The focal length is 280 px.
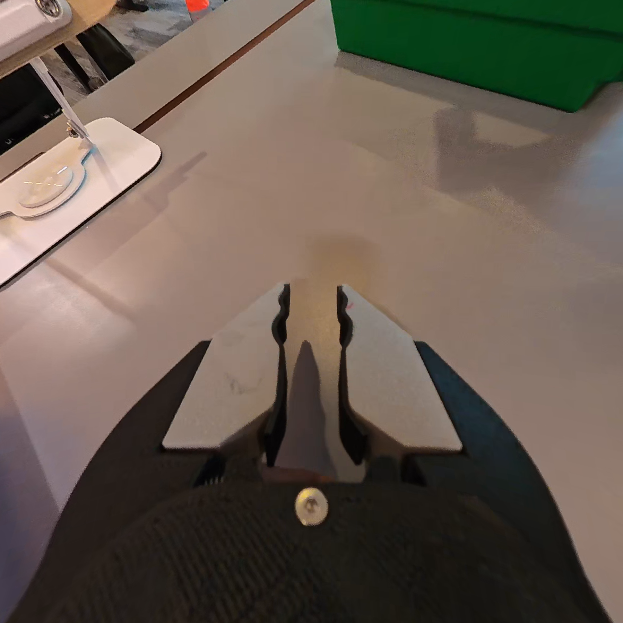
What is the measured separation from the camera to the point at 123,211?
27.9cm

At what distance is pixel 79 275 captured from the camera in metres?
0.251

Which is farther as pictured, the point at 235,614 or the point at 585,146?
the point at 585,146

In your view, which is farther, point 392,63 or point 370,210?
point 392,63

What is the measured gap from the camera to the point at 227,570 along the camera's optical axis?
4.3 cm

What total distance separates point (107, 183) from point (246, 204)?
16.9cm

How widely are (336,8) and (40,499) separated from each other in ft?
1.612

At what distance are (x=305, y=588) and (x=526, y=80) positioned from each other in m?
0.343

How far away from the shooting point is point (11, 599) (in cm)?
15.1

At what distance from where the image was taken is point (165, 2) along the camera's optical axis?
2.940 metres

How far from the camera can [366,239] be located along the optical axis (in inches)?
8.22

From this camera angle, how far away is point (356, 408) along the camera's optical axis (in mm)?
72

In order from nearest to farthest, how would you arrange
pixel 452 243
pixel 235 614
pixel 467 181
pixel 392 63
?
pixel 235 614
pixel 452 243
pixel 467 181
pixel 392 63

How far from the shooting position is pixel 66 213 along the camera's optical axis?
29.0 centimetres

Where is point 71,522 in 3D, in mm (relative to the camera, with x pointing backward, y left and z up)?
(-51, 44, -38)

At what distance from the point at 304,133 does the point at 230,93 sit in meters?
0.142

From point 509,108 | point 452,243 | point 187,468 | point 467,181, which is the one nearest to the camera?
point 187,468

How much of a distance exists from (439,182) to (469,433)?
0.211m

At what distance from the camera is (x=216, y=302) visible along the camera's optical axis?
210mm

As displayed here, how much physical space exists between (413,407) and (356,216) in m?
0.179

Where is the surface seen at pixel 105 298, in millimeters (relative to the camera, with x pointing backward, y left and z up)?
(-233, 170, 11)

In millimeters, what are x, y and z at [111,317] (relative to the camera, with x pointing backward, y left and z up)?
(-223, 157, -4)
